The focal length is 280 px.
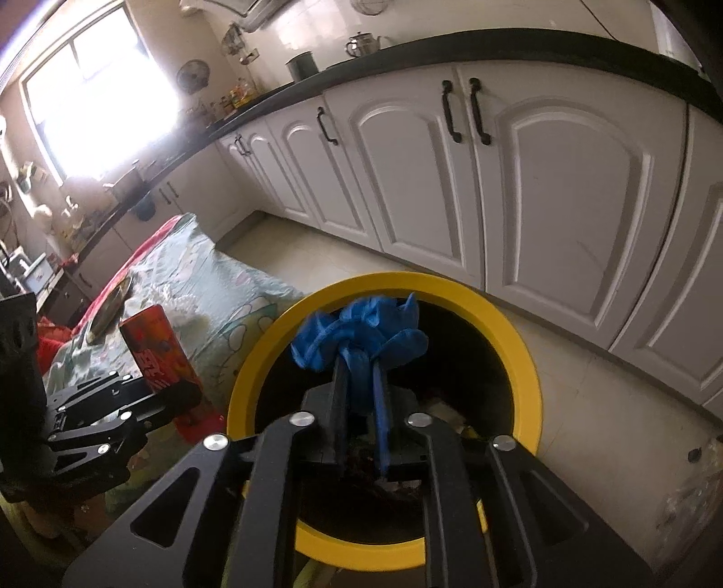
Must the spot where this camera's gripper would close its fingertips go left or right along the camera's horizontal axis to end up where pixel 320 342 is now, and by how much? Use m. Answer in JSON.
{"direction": "left", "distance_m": 0.018}

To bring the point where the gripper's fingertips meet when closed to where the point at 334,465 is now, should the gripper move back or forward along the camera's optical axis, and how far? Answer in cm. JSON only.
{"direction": "back", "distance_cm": 6.5}

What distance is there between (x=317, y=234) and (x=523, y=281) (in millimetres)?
1070

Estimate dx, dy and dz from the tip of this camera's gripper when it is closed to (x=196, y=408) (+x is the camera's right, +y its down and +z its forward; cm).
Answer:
(-10.1, 3.1, 0.9)

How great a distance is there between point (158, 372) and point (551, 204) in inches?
22.61

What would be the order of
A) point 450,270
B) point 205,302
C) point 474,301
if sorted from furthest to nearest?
point 450,270 → point 205,302 → point 474,301

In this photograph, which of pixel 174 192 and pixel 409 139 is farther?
pixel 174 192

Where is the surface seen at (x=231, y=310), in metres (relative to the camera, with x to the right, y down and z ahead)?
(-0.141, 0.015, 0.281)

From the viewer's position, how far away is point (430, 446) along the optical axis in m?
0.066

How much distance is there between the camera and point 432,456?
0.062 metres

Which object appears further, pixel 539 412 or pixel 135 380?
pixel 539 412

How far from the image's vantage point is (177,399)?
12.1 cm

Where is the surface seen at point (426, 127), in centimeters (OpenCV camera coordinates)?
(13.6, -34.4, 47.5)

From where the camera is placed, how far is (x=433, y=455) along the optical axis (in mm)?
62

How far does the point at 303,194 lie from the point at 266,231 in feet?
2.121

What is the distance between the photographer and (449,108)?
391mm

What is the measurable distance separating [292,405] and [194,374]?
6.52 inches

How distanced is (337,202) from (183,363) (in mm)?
919

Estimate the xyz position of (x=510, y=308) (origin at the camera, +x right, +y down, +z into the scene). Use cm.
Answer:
(43.3, 3.2, 70.9)

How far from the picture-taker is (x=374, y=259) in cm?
112.5

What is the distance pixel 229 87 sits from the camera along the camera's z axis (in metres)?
1.564

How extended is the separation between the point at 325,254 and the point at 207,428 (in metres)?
1.164

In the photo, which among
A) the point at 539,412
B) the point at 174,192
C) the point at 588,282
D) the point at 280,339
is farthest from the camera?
the point at 174,192

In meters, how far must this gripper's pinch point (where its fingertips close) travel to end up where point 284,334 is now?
0.169

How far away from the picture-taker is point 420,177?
23.70 inches

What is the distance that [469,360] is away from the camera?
26.0cm

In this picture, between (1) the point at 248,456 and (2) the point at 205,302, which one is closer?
(1) the point at 248,456
